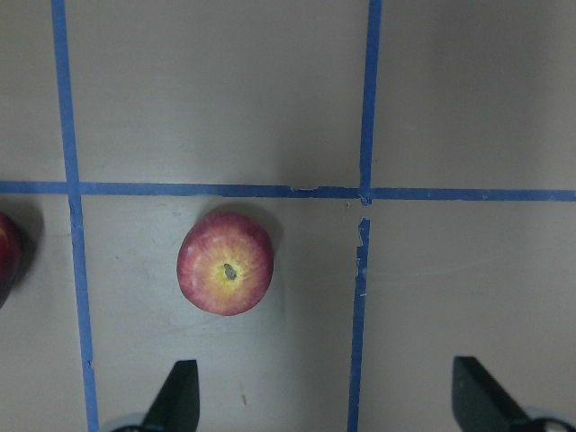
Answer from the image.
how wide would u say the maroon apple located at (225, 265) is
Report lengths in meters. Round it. 0.07 m
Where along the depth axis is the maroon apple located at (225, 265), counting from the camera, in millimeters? 298 mm
